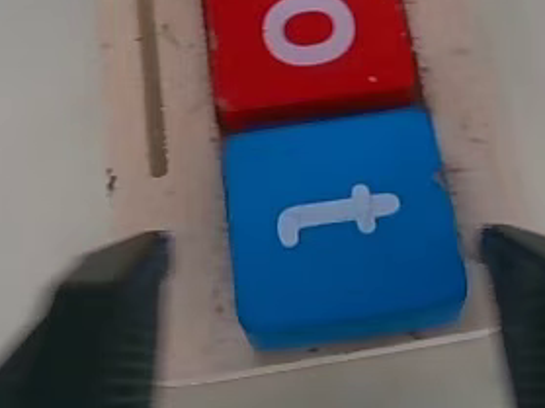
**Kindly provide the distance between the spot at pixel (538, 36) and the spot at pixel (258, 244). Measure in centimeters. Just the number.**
7

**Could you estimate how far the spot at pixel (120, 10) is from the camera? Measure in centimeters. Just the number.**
13

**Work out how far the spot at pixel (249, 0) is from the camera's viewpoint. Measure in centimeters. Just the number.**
12

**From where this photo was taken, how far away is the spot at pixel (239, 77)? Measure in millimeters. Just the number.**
112

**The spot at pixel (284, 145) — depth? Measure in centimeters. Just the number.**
11

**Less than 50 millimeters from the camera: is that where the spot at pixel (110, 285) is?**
No

